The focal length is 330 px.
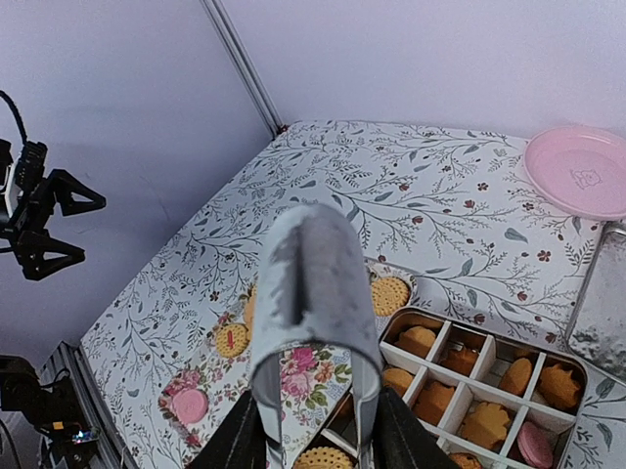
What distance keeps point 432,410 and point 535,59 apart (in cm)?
47.2

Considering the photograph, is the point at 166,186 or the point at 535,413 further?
the point at 166,186

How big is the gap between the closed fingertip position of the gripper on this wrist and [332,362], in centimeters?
24.8

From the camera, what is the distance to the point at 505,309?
294 mm

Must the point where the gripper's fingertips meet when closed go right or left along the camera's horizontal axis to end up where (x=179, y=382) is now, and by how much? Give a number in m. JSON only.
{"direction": "left", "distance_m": 0.171}

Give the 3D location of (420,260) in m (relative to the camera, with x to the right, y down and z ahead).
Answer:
(0.124, 0.033, 0.379)

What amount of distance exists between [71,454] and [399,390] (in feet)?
1.533

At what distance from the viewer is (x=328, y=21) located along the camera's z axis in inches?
20.76

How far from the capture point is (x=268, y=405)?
0.228 feet

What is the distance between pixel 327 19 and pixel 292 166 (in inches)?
11.64

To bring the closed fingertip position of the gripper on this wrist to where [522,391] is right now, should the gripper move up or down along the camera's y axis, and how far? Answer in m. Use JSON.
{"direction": "down", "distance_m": 0.071}

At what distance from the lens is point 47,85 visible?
0.430 meters

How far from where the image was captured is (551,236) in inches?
12.67

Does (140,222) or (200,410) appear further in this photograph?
(140,222)

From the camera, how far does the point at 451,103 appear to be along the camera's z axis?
0.514m

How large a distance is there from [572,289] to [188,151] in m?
0.732

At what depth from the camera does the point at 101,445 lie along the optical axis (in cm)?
33.9

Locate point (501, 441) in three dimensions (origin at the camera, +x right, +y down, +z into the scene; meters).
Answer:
(0.143, 0.160, 0.193)

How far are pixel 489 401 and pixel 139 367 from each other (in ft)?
1.482

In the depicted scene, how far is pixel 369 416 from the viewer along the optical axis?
7.4 centimetres

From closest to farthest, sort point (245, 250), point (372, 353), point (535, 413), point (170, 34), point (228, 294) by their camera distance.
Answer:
point (372, 353) < point (535, 413) < point (228, 294) < point (245, 250) < point (170, 34)

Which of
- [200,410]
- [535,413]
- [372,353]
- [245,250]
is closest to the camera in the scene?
[372,353]

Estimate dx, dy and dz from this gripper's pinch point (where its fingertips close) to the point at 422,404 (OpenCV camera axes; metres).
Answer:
(0.089, 0.092, 0.152)

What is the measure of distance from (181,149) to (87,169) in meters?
0.214

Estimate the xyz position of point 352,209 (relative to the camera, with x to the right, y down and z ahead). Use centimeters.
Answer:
(5.6, -3.4, 48.8)

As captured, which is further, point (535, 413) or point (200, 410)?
point (200, 410)

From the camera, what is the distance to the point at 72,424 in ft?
1.101
